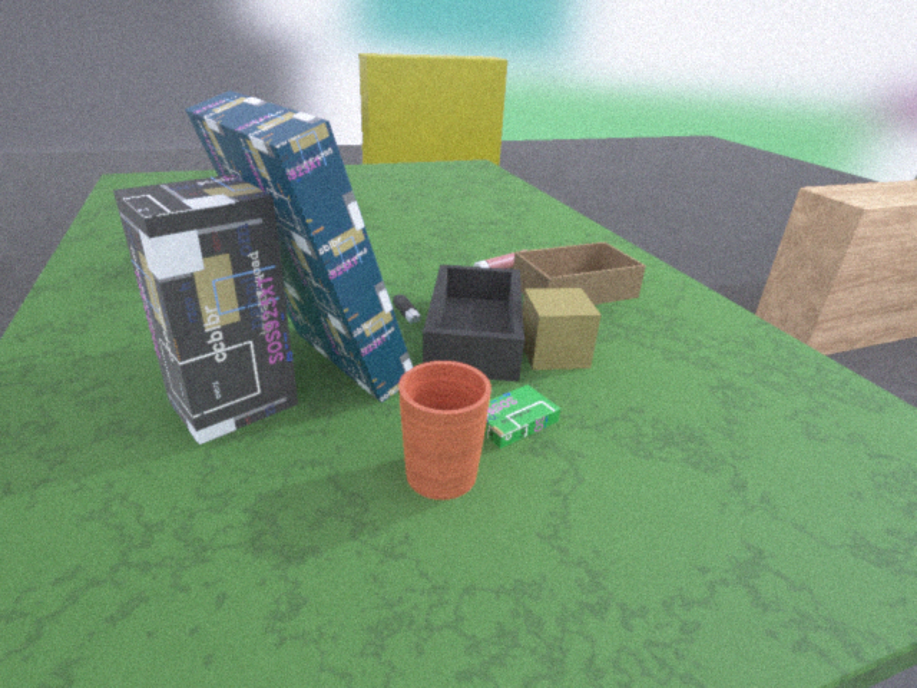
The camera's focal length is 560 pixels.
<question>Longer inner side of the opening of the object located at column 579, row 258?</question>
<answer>~12.5cm</answer>
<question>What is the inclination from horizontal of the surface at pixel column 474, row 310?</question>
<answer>~0 deg</answer>
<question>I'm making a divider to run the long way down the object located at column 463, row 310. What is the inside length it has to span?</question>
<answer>~13.8cm</answer>
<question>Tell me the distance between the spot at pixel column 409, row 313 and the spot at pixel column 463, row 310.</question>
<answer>~5.9cm</answer>
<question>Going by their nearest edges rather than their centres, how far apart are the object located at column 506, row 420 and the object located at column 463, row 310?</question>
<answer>~2.5cm</answer>
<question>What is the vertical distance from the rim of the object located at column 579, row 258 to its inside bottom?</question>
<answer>~3.9cm</answer>
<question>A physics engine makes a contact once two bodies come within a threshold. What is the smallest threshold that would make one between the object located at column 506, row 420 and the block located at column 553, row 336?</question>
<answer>~4.6cm</answer>
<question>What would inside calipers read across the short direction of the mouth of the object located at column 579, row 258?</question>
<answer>~7.6cm</answer>
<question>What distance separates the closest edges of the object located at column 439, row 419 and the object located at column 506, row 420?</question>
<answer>~2.6cm</answer>
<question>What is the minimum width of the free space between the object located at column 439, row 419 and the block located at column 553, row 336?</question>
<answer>~13.5cm</answer>
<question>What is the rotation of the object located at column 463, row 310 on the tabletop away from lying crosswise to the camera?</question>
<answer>~86 deg</answer>
